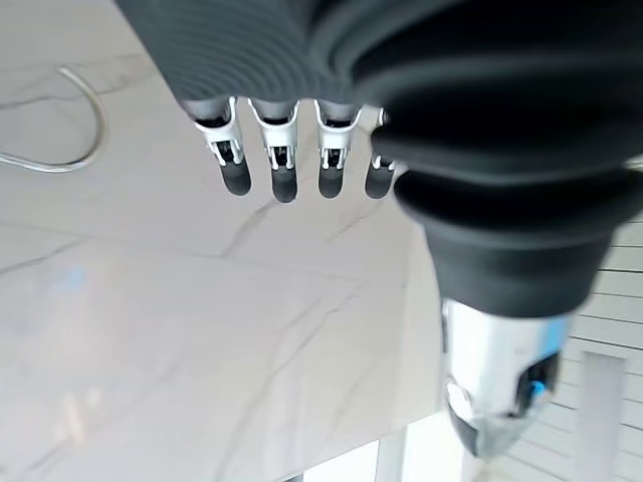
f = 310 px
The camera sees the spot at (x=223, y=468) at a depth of 965 mm.
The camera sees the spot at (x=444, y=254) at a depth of 62 mm.
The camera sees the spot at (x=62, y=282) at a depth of 704 mm.
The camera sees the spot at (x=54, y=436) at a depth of 709 mm.
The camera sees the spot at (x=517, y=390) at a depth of 69 mm.
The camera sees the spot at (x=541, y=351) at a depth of 64 mm.
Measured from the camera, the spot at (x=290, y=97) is 64 mm away.
